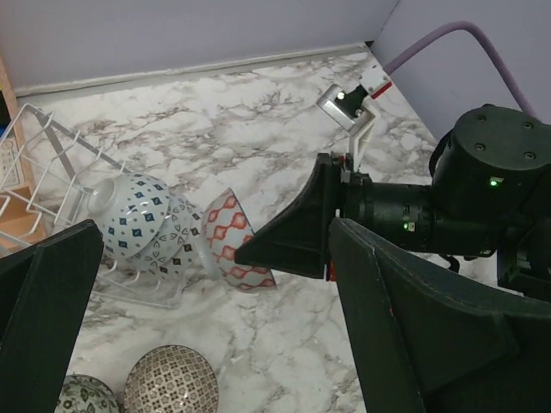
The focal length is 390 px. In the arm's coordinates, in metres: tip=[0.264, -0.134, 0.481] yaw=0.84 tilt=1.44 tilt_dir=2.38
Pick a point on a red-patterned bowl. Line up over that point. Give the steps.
Red-patterned bowl: at (226, 227)
Going straight down, the gripper lands at: (158, 363)
Error right in the image ≈ 0.045 m
Error up in the image ≈ 0.094 m
Image right, in the arm's axes = (cos(yaw), sin(yaw)) = (cos(0.84), sin(0.84)) = (0.667, 0.745)
Image up, in the arm's axes = (-sin(yaw), cos(yaw)) = (-0.745, 0.667)
Move = error right · image right + error up · image up = 0.045 · (0.667, 0.745) + 0.094 · (-0.745, 0.667) = (-0.040, 0.096) m
New position = tip + move = (0.264, -0.134) + (-0.040, 0.096) = (0.224, -0.038) m
Distance to move = √((-0.040)² + 0.096²) = 0.104 m
Already lined up (within 0.02 m)? 0.104 ≥ 0.02, so no
